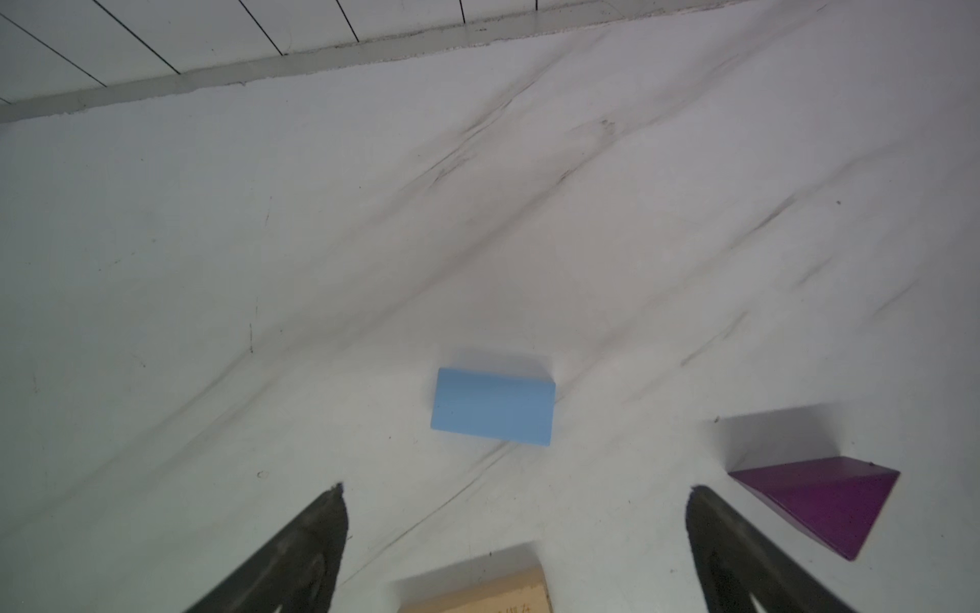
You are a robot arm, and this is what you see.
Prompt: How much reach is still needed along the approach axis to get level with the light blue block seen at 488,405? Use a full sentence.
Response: Along the gripper's pointing direction, the light blue block seen at 488,405 lies ahead of the fingertips by 68mm.

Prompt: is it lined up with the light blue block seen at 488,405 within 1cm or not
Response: no

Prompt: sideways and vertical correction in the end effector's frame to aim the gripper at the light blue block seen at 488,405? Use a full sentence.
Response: To center the light blue block seen at 488,405 on the tool axis, the gripper moves 6mm left and 29mm down.

